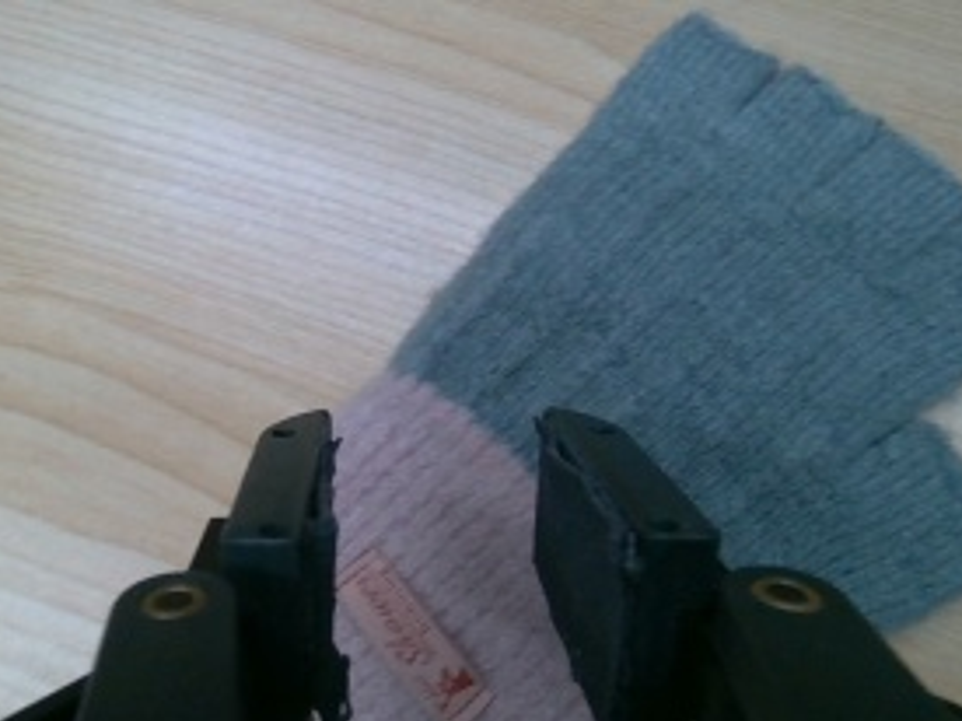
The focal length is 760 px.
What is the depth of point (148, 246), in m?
0.17
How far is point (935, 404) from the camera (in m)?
0.14
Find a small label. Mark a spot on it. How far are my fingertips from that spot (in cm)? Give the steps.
Where the fingertips would meet: pixel (433, 464), depth ≈ 11.2 cm
Small label: pixel (418, 652), depth ≈ 12.3 cm
Ahead = object depth − fingertip depth = 12.3 − 11.2 = 1.1 cm
Right of the fingertips ≈ -0.2 cm
Down from the fingertips ≈ 3.1 cm
Distance = √(ahead² + right² + down²) = √(1.1² + (-0.2)² + 3.1²) = 3.3 cm
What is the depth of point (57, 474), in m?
0.16
